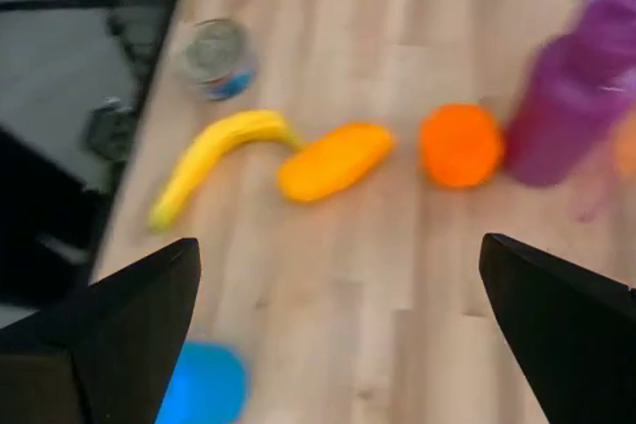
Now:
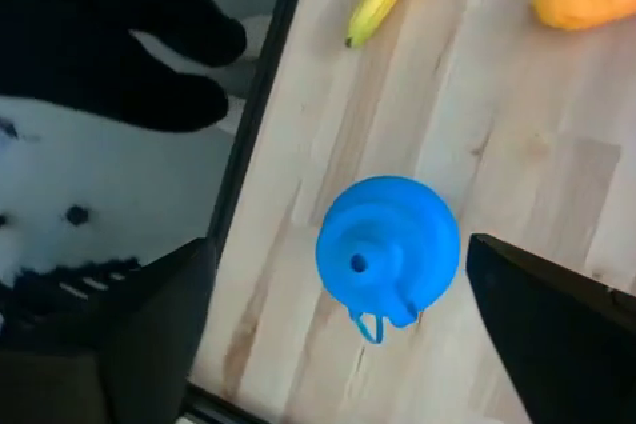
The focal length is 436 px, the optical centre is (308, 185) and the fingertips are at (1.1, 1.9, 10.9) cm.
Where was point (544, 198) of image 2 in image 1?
[316, 335]
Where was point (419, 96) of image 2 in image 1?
[213, 265]
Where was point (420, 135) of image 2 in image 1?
[217, 297]
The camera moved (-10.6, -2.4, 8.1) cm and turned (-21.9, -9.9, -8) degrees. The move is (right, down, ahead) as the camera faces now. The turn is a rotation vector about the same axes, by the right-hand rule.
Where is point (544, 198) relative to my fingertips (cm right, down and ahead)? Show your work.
In image 1: (316, 335)
Lens distortion: small
Without the rotation = (316, 335) rotated by (21.9, 9.9, 8) degrees = (382, 169)
Parallax in x = 382 - 544 = -162 px
Pixels from centre = 382 - 308 = 74 px
Depth = (focal length · move right - pixels from centre · move ahead) / parallax = (436 · (-10.6) - 74 · 8.1) / (-162) = (-4621.6 - 599.4) / (-162) = -5221 / (-162) = 32.2 cm
Right of the camera ≈ 17.6 cm
Down from the camera ≈ 0.9 cm
From the fingertips = (right, down, depth) - fingertips = (17.6, 0.9, 32.2) - (1.1, 1.9, 10.9) = (16.5, -1.0, 21.3) cm
Between the fingers? no
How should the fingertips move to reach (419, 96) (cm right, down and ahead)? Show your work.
In image 1: (213, 265)
Lens distortion: small
Without the rotation = (213, 265) rotated by (21.9, 9.9, 8) degrees = (292, 88)
Parallax in x = 292 - 419 = -127 px
Pixels from centre = 292 - 308 = -16 px
Depth = (focal length · move right - pixels from centre · move ahead) / parallax = (436 · (-10.6) - (-16) · 8.1) / (-127) = (-4621.6 - (-129.6)) / (-127) = -4492 / (-127) = 35.4 cm
Right of the camera = (x - centre x) · depth / focal length = (419 - 308) · 35.4 / 436 = 9.0 cm
Down from the camera = (y - centre y) · depth / focal length = (96 - 185) · 35.4 / 436 = -7.2 cm
From the fingertips = (right, down, depth) - fingertips = (9.0, -7.2, 35.4) - (1.1, 1.9, 10.9) = (7.9, -9.1, 24.5) cm
Between the fingers? no
